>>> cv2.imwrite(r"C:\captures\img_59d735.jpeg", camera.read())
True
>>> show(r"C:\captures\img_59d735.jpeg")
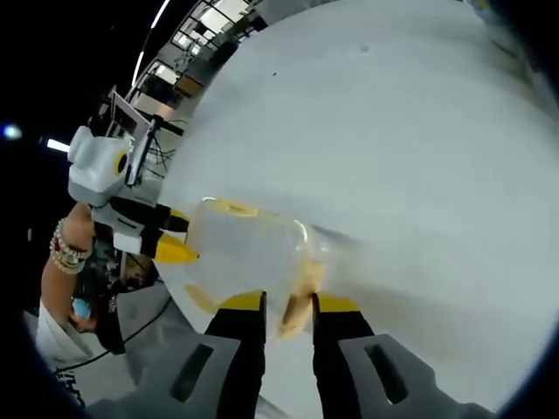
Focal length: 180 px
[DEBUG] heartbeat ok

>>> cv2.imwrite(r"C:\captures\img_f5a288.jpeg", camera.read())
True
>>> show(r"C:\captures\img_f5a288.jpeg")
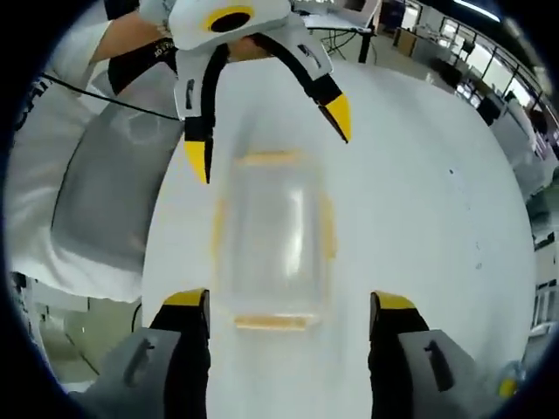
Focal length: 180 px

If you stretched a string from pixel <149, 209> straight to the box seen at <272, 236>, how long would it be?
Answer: Looks like 235 mm.
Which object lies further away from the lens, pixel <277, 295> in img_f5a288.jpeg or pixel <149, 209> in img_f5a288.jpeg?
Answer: I'd go with pixel <149, 209> in img_f5a288.jpeg.
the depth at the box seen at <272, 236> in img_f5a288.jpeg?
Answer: It's 243 mm away.
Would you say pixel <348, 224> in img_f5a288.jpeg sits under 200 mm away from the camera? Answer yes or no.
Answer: No.
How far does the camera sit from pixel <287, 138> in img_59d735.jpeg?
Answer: Close to 261 mm.
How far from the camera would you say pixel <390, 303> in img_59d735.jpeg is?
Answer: About 136 mm.
